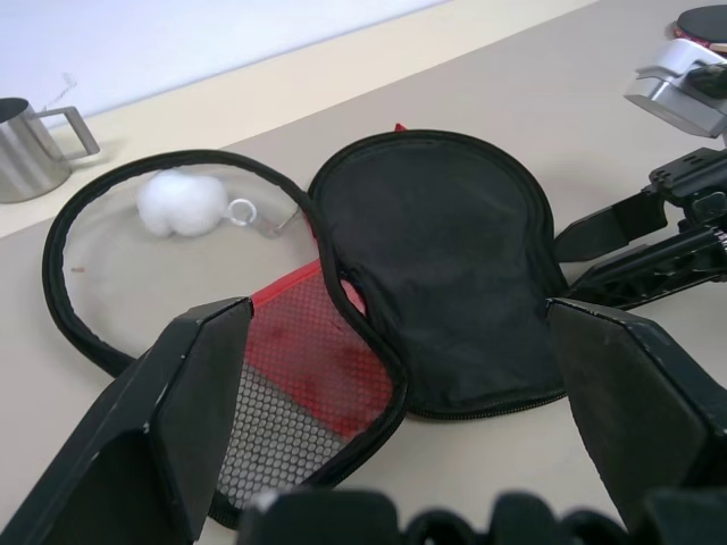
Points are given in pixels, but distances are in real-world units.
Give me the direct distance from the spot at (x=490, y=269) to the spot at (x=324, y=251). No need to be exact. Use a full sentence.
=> The 3D distance between the spot at (x=490, y=269) and the spot at (x=324, y=251) comes to 101 mm.
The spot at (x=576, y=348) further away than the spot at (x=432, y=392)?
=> nope
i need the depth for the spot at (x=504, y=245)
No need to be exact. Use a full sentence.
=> Looking through the camera, the spot at (x=504, y=245) is about 282 mm away.
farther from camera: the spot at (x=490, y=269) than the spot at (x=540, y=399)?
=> yep
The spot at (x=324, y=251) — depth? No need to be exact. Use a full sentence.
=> The estimated depth of the spot at (x=324, y=251) from the camera is 276 mm.
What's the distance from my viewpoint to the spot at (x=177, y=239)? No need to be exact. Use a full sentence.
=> From the lens, the spot at (x=177, y=239) is about 308 mm away.
